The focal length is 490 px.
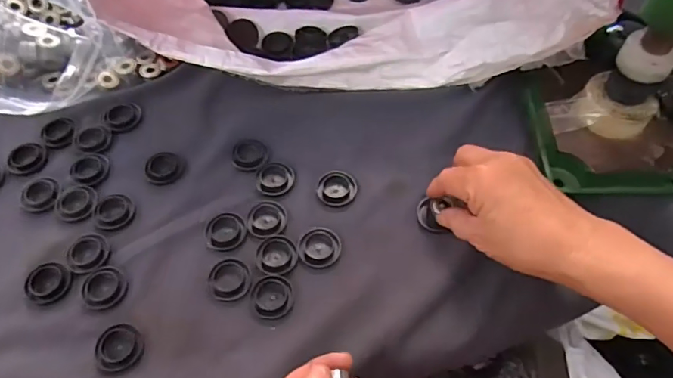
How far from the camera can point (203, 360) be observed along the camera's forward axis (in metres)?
0.355

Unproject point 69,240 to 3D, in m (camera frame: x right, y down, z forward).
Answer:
(-0.217, 0.042, 0.402)

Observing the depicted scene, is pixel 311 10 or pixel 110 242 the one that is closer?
pixel 110 242

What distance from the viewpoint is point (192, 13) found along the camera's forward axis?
48.1 centimetres

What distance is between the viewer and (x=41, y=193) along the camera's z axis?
16.79 inches

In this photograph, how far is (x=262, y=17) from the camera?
53.0 cm

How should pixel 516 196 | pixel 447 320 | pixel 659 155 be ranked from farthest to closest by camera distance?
1. pixel 659 155
2. pixel 447 320
3. pixel 516 196

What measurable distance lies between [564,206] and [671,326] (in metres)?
0.088

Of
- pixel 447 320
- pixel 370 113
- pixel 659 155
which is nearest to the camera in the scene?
pixel 447 320

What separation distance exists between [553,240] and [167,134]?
34.0 cm

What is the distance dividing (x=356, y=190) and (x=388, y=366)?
146 millimetres

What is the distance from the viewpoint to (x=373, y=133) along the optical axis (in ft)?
1.529

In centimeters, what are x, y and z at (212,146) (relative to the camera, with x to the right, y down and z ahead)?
(-11.3, -3.9, 45.3)

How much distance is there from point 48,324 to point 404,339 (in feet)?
0.867

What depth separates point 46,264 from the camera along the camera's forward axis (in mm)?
390

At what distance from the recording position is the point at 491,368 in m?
0.426

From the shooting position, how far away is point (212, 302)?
374 millimetres

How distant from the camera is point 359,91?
1.598 feet

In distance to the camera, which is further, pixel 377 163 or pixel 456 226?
pixel 377 163

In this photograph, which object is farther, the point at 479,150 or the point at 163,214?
the point at 163,214

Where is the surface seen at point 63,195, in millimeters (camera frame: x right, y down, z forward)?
(-235, 6, 424)

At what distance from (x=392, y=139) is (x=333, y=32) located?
0.466 feet

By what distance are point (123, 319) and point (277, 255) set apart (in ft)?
0.404
